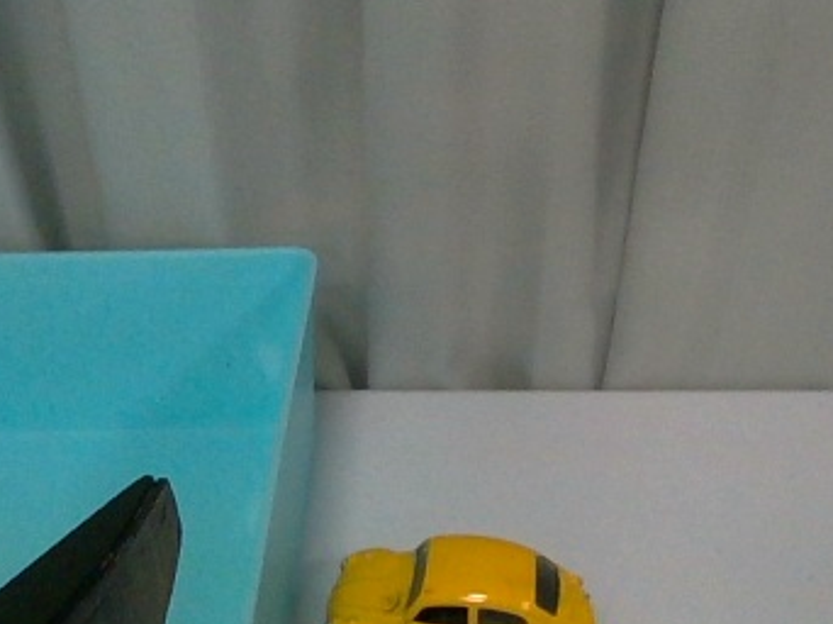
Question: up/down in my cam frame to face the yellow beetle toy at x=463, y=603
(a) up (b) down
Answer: b

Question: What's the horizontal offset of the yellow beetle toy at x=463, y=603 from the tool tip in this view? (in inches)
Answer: Left by 0.4 in.

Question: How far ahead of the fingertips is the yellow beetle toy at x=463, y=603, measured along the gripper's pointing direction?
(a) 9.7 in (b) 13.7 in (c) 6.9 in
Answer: c

